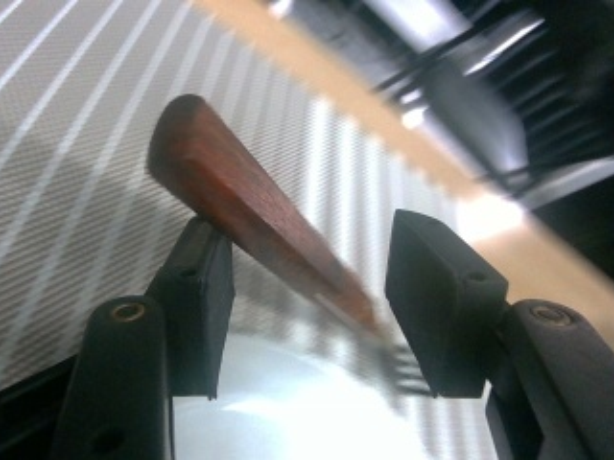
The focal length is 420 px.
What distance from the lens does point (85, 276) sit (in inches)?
4.82

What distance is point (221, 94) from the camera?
0.201 meters

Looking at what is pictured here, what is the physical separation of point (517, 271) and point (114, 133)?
32.0cm

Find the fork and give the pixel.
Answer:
(252, 206)

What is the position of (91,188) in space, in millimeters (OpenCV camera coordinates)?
(-73, -14, 136)

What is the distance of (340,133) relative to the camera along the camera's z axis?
0.260m

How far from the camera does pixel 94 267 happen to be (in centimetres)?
12.5

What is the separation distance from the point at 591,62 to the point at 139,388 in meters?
1.052

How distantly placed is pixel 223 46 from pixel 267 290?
5.35 inches

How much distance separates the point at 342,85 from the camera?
29.0 centimetres

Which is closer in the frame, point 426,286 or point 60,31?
point 426,286

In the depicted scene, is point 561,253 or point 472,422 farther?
point 561,253

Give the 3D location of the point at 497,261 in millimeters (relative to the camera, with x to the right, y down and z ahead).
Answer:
(146, 24, 331)

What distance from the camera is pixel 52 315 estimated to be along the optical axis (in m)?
0.112

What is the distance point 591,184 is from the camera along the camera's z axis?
1.464 metres

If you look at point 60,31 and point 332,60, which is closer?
point 60,31

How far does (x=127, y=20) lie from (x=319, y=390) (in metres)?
0.176

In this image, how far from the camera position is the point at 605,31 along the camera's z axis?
82.2cm
